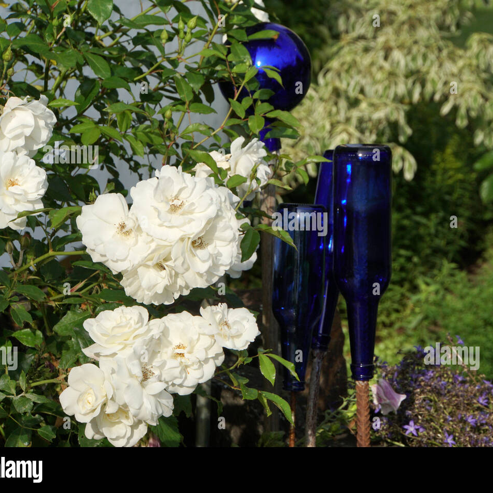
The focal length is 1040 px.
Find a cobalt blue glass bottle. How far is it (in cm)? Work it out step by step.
Pixel: (362, 243)
Opposite edges: (360, 144), (362, 379)
Span in the image = √((362 − 360)² + (379 − 144)²) = 235 px
Real span ≈ 26.8 cm
Depth = focal length × real span ÷ span in the image = 1040 × 26.8 ÷ 235 = 118.6 cm
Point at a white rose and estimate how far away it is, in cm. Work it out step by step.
Pixel: (174, 204)
Opposite edges: (131, 209), (216, 200)
Span in the image = √((216 − 131)² + (209 − 200)²) = 85 px
Real span ≈ 8.0 cm
Depth = focal length × real span ÷ span in the image = 1040 × 8.0 ÷ 85 = 97.9 cm
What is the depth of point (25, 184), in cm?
102.3
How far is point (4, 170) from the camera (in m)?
1.021
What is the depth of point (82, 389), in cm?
97.6
